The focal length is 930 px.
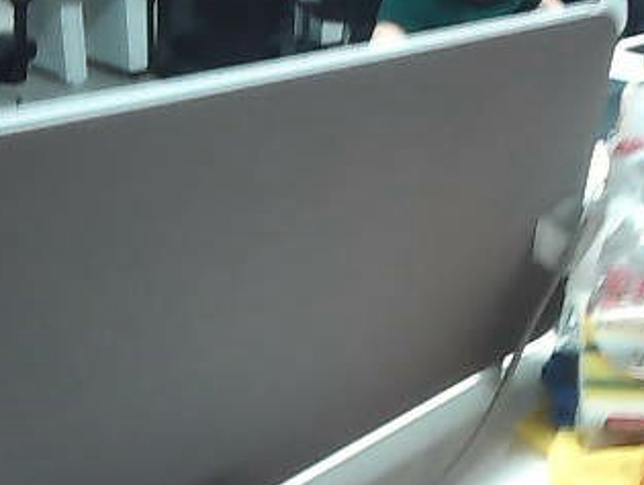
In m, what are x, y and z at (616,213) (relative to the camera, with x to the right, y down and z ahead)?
(0.260, -0.025, 0.821)

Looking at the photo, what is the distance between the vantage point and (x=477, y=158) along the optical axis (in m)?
0.736

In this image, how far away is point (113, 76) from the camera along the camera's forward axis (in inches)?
157.22

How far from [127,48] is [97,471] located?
11.484 ft

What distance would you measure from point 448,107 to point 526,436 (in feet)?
1.009

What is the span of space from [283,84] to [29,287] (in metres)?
0.192

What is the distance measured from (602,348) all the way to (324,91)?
0.346 m

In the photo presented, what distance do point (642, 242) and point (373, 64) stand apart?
319 millimetres

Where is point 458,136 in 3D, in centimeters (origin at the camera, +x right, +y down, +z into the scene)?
(10.4, -8.1, 70.8)

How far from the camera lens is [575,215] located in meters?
0.859

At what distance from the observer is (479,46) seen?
688mm

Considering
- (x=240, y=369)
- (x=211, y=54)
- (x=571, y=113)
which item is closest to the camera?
(x=240, y=369)

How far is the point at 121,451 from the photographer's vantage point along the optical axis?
1.883 ft

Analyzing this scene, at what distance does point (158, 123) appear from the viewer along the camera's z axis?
511mm

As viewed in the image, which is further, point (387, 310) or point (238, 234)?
point (387, 310)

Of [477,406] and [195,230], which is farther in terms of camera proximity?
[477,406]

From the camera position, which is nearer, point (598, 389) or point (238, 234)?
point (238, 234)

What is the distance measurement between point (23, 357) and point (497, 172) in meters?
0.422

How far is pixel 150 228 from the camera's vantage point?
53.0 cm

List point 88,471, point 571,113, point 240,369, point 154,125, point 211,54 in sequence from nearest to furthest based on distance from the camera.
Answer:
point 154,125, point 88,471, point 240,369, point 571,113, point 211,54

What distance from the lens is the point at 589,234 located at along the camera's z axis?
0.837 m

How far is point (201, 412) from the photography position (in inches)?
24.13

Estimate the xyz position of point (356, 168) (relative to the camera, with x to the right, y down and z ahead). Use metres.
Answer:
(0.024, -0.051, 0.640)
